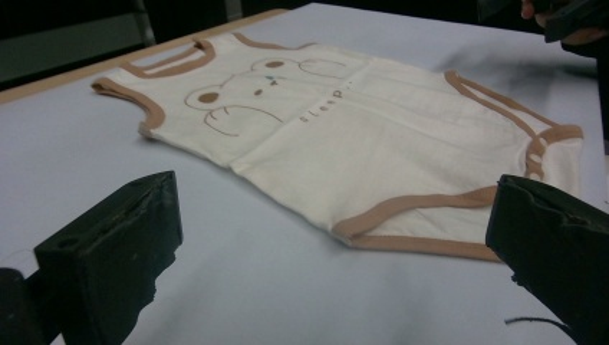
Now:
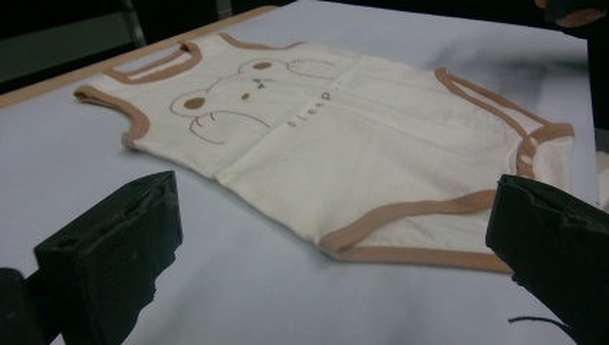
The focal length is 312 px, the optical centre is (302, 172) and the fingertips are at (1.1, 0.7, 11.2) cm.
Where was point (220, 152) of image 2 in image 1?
[234, 143]
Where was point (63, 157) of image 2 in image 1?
[81, 144]
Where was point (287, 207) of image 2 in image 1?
[301, 196]
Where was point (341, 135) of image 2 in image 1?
[352, 131]
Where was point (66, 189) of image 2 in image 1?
[84, 174]
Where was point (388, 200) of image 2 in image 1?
[399, 192]
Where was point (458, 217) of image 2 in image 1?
[468, 211]
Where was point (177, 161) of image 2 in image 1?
[192, 151]
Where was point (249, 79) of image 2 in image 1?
[261, 76]
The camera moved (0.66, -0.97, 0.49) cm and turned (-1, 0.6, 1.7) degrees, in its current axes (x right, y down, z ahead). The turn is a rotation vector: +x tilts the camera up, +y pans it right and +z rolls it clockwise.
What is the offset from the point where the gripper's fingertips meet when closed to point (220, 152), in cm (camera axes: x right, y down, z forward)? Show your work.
Same point in image 1: (234, 143)
Lens distortion: small
Corrected for the turn = (234, 143) rotated by (1, -0.6, -1.7) degrees = (230, 140)
Disparity in y = 140 - 152 = -12 px
Pixels from centre = 140 - 172 = -32 px
Depth = (focal length * move down - pixels from centre * move ahead) / disparity = (312 * (-0.97) - (-32) * 0.49) / (-12) = (-302.64 - (-15.68)) / (-12) = -286.96 / (-12) = 23.9 cm
Right of the camera = (x - centre x) * depth / focal length = (220 - 302) * 23.9 / 312 = -6.3 cm
Down from the camera = (y - centre y) * depth / focal length = (152 - 172) * 23.9 / 312 = -1.5 cm
Offset = (right, down, depth) - fingertips = (-6.3, -1.5, 23.9) - (1.1, 0.7, 11.2) = (-7.4, -2.2, 12.7) cm
Between the fingers? no
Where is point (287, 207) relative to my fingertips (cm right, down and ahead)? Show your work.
Same point in image 1: (301, 196)
Lens distortion: small
Corrected for the turn = (301, 196) rotated by (1, -0.6, -1.7) degrees = (298, 191)
Disparity in y = 191 - 207 = -16 px
Pixels from centre = 191 - 172 = 19 px
Depth = (focal length * move down - pixels from centre * move ahead) / disparity = (312 * (-0.97) - 19 * 0.49) / (-16) = (-302.64 - 9.31) / (-16) = -311.95 / (-16) = 19.5 cm
Right of the camera = (x - centre x) * depth / focal length = (287 - 302) * 19.5 / 312 = -0.9 cm
Down from the camera = (y - centre y) * depth / focal length = (207 - 172) * 19.5 / 312 = 2.2 cm
Offset = (right, down, depth) - fingertips = (-0.9, 2.2, 19.5) - (1.1, 0.7, 11.2) = (-2.0, 1.5, 8.3) cm
Between the fingers? no
